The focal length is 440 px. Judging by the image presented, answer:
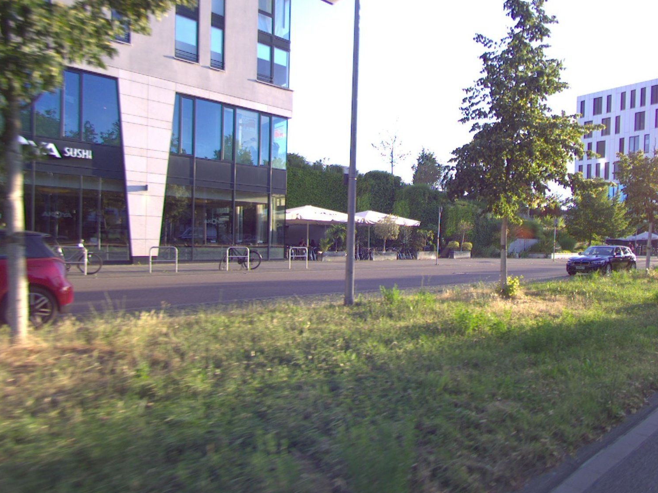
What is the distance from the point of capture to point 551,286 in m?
11.5

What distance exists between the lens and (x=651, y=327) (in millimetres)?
6646

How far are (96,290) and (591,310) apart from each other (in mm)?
10880

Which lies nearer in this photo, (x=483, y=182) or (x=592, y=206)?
(x=483, y=182)

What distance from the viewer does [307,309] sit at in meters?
7.41

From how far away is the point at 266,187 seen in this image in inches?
833

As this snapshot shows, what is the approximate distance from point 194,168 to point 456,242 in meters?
19.0

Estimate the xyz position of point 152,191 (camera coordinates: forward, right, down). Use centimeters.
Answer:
(1801, -708, -215)

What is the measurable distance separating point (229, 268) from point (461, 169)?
10663 mm

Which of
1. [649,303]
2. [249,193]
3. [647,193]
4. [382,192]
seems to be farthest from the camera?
[382,192]

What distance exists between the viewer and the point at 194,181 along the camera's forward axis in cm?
1914

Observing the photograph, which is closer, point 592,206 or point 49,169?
point 49,169

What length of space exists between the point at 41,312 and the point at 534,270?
20.5 m

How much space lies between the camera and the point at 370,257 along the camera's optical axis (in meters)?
26.2

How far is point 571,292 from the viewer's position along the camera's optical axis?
34.8 ft

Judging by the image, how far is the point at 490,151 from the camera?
9.15 metres

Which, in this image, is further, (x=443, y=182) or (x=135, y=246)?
(x=135, y=246)

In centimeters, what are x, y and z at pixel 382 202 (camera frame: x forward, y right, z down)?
(3823, 472, -375)

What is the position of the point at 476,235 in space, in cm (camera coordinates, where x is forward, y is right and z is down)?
(3663, 1264, -87)

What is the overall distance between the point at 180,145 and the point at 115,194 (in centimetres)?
552

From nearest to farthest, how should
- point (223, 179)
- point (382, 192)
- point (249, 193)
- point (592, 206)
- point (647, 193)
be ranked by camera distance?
point (647, 193), point (223, 179), point (249, 193), point (382, 192), point (592, 206)

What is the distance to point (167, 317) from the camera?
7.57 meters

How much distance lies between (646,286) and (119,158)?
734 inches
